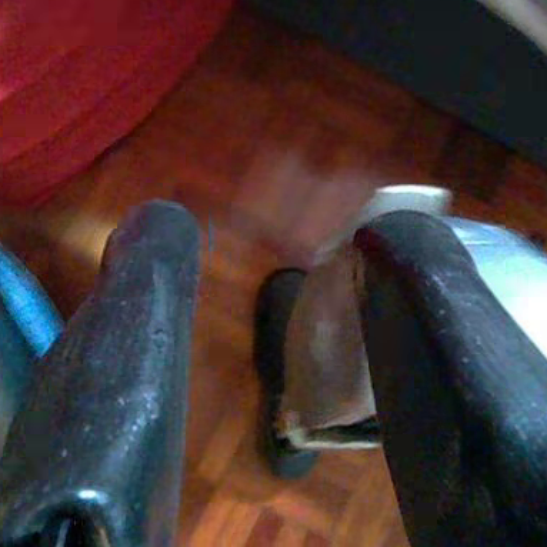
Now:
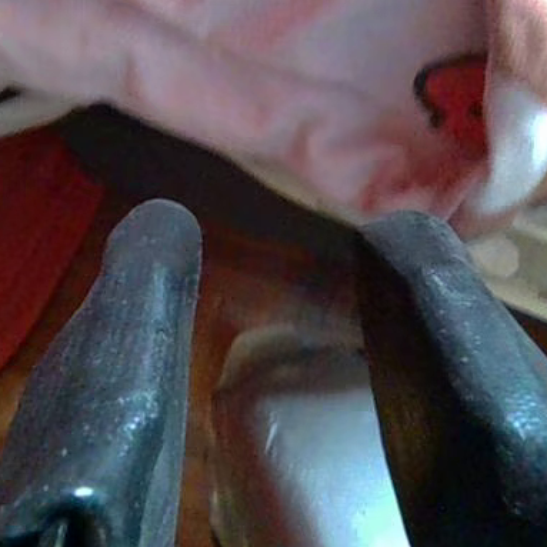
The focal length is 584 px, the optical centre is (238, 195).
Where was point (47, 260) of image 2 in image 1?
[188, 45]
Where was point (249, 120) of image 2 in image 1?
out of view
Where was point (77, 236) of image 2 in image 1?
[211, 34]
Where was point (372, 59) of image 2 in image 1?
out of view
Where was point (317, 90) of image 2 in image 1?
out of view
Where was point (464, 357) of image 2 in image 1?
on the gripper
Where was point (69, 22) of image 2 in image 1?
out of view
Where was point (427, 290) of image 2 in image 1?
on the gripper
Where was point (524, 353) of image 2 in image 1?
on the gripper
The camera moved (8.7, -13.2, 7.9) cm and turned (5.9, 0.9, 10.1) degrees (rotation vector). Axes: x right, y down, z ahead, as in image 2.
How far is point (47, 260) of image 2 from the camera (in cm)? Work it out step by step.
Same point in image 1: (188, 45)
Lens distortion: small
With the camera's turn undone = (188, 45) rotated by (-5.9, -0.9, -10.1) degrees = (160, 119)
Disparity in y = 119 - 260 = -141 px
Pixels from centre = 119 - 195 = -76 px
Depth = (focal length * move down - pixels from centre * move ahead) / disparity = (584 * (-13.2) - (-76) * 7.9) / (-141) = (-7708.8 - (-600.4)) / (-141) = -7108.4 / (-141) = 50.4 cm
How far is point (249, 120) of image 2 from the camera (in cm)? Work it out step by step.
Same point in image 1: out of view, so can't triangulate
Estimated depth: about 19.4 cm
